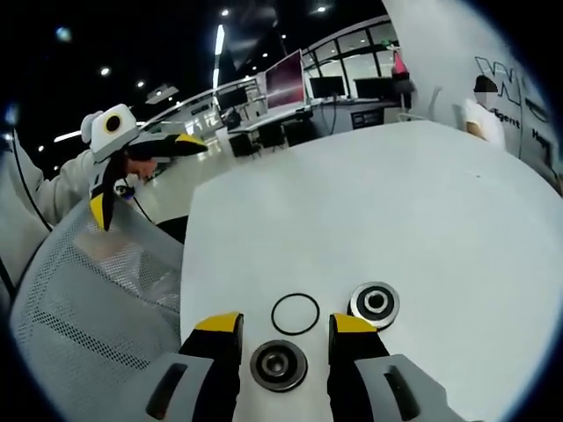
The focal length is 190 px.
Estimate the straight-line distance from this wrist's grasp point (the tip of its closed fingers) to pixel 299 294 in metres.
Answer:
0.045

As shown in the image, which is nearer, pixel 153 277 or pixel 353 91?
pixel 153 277

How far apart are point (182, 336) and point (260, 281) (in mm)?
111

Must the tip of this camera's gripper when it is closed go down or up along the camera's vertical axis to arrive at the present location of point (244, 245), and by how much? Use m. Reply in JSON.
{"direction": "up", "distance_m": 0.031}

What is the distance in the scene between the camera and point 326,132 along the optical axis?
214.0 cm

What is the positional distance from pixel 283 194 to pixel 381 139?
0.398 m

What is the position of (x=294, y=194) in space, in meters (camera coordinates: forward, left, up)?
(0.320, -0.018, 0.049)

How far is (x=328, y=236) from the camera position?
0.726 feet

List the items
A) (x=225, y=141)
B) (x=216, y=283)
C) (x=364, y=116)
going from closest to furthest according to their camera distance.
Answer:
(x=216, y=283) < (x=364, y=116) < (x=225, y=141)

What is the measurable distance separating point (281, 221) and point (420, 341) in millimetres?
226

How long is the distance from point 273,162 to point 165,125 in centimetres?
516.7

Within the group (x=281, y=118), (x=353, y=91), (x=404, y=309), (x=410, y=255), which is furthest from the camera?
(x=353, y=91)

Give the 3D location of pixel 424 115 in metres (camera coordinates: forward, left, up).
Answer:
(1.374, -1.587, 1.215)

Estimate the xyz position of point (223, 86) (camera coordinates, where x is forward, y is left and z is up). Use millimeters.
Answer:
(3771, 1619, 3642)

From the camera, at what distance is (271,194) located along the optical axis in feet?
1.116

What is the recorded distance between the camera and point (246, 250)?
0.780 feet

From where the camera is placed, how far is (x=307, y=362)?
0.372ft

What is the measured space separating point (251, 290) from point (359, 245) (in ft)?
0.422

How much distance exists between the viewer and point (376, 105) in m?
1.593

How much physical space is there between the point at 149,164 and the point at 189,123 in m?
5.087

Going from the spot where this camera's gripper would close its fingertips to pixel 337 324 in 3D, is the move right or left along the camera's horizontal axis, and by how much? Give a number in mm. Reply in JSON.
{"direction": "right", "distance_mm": 24}

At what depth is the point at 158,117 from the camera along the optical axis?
3.549 m

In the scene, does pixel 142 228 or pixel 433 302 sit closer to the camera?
pixel 433 302

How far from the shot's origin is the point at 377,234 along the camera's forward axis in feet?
0.661

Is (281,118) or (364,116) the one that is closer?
(281,118)

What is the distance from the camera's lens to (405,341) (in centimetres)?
10.2

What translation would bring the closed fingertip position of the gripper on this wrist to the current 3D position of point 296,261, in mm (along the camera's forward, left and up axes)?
(77, -10, 19)
